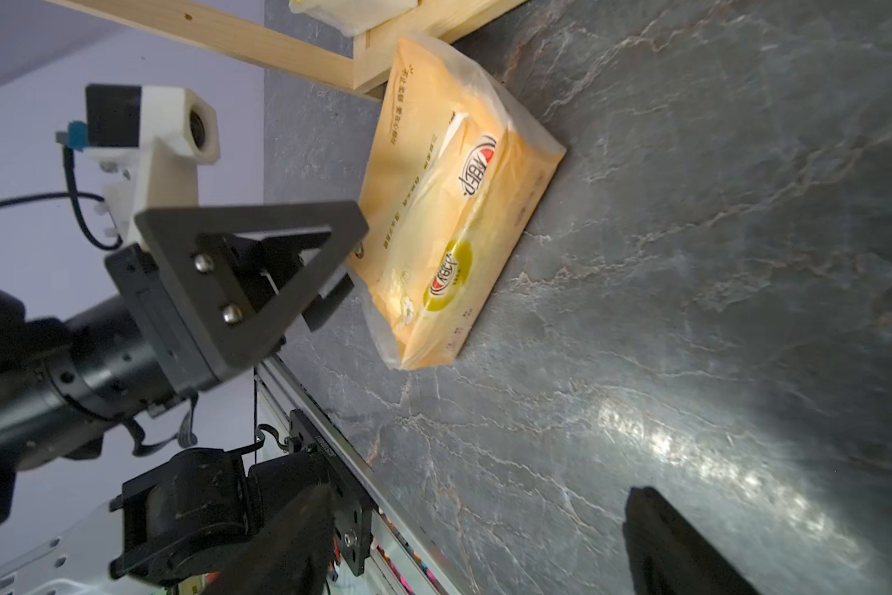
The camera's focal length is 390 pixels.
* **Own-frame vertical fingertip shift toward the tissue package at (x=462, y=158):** Up.
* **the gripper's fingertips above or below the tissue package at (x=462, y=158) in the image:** Below.
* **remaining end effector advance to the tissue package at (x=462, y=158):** 10.4 cm.
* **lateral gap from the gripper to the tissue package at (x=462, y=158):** Left 0.6 cm.
